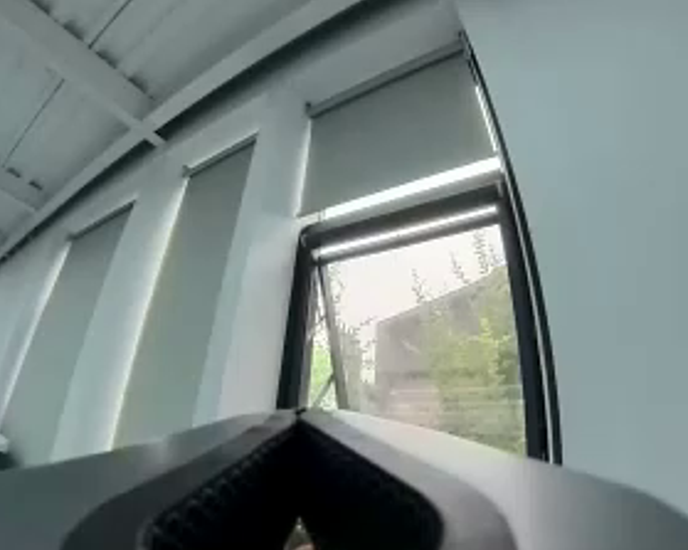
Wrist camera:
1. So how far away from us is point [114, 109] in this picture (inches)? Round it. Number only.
66
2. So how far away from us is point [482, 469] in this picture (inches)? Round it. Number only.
3
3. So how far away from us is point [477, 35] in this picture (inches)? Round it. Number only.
37
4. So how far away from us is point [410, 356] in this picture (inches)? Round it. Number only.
49
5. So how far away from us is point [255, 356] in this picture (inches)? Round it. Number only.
41
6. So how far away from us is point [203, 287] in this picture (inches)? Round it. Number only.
58
